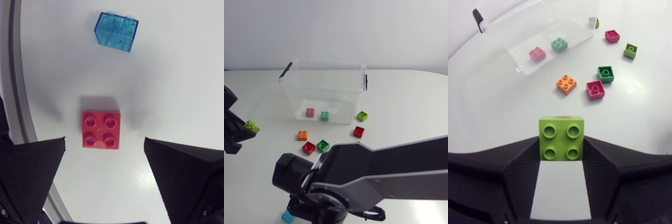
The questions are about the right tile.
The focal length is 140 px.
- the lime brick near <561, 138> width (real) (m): 0.03
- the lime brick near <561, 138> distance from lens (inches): 4
